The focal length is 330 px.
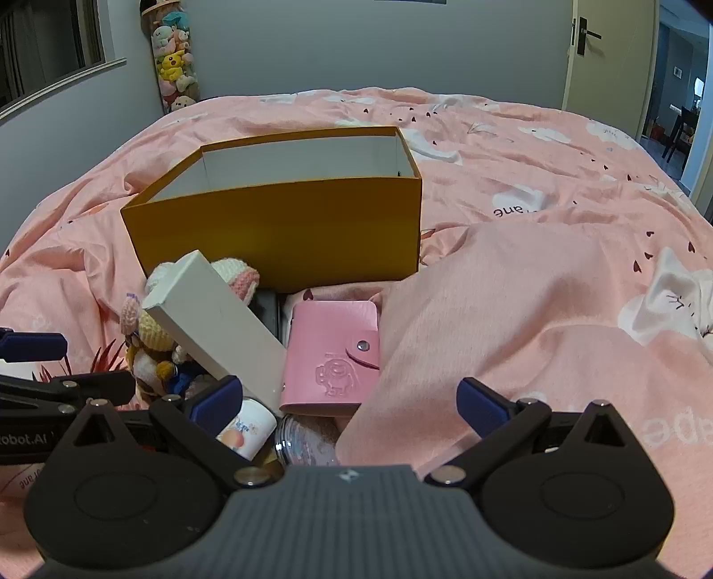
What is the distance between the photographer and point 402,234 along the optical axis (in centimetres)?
28.7

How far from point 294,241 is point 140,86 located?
6.952ft

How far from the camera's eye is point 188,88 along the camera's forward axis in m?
1.658

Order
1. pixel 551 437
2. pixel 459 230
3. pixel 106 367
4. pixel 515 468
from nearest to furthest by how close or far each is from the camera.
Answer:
pixel 515 468
pixel 551 437
pixel 106 367
pixel 459 230

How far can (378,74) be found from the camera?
1659 millimetres

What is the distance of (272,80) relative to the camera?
5.682 ft

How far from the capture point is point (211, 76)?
1.699 meters

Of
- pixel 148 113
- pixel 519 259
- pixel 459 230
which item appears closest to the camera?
pixel 519 259

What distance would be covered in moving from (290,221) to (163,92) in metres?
2.185

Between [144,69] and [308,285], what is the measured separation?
221.2 centimetres

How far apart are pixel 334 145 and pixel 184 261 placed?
308 mm

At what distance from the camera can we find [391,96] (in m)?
0.867

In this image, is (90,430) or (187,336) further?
(187,336)

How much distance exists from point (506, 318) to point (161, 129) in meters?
1.019

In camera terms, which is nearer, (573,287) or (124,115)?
(573,287)

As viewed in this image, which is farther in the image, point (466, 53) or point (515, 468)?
point (466, 53)

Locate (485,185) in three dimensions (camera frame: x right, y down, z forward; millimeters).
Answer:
(212, -179, 471)

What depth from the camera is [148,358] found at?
242 millimetres

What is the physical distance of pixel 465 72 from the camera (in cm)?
155.3

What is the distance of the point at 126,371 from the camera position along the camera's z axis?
5.70 inches

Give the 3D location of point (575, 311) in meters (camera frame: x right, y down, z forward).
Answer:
(0.170, 0.009, 0.210)

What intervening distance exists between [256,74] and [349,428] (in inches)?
87.12

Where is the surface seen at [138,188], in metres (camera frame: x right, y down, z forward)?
(-0.390, -0.204, 0.497)
